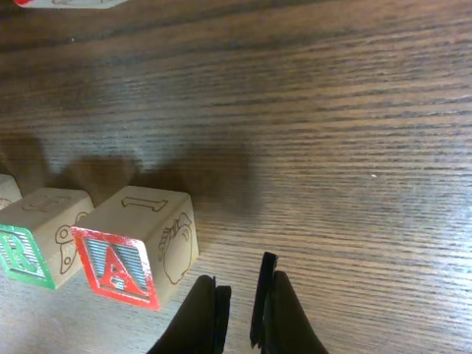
Judging by the image, how wide do you think the block @ 136,235 is? [meters] Round it. Answer: 0.05 m
